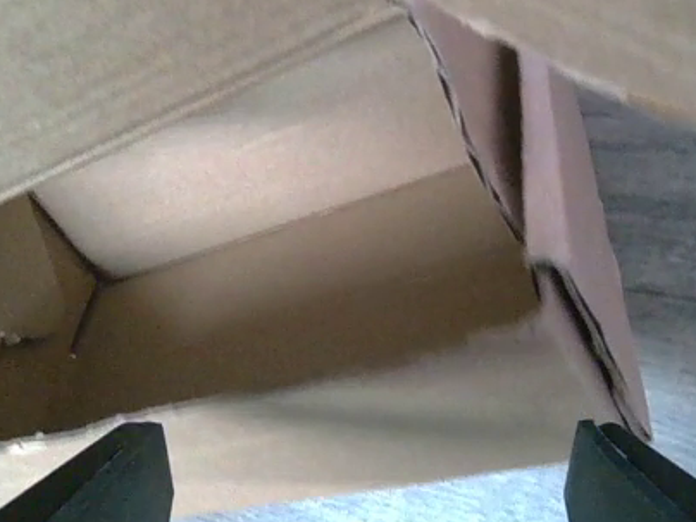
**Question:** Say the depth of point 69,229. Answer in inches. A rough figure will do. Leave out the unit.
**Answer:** 9

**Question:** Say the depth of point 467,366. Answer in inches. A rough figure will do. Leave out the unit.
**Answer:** 4

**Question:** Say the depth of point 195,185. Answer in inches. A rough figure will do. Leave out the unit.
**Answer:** 8

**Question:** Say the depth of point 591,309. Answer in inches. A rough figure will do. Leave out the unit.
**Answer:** 4

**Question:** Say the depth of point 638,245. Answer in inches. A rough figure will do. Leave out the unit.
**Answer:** 7

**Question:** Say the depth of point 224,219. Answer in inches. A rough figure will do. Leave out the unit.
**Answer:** 8

